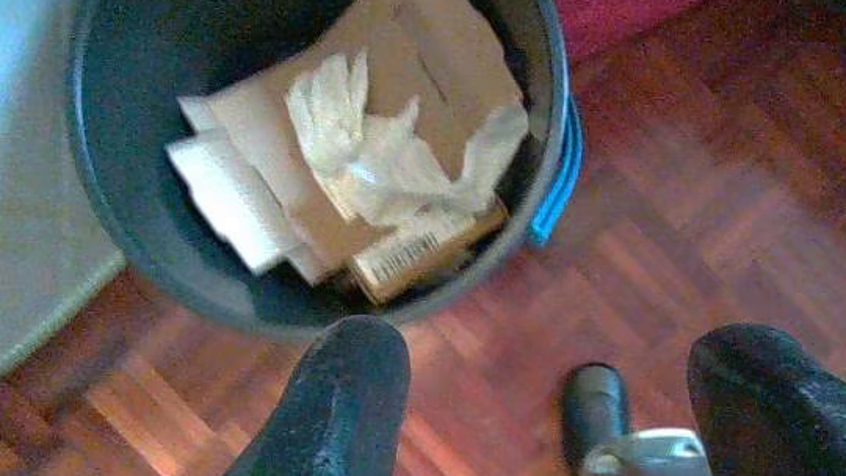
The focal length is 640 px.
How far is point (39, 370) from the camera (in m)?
0.660
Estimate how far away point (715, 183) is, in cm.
65.5
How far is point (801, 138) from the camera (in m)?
0.655
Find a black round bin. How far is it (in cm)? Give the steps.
Position in the image: (179, 19)
Edges: (72, 140), (561, 140)
Size in pixels = 561 − 72 = 489 px
True size ≈ 31.5 cm
Depth = focal length × true size / size in pixels = 640 × 31.5 / 489 = 41.2 cm
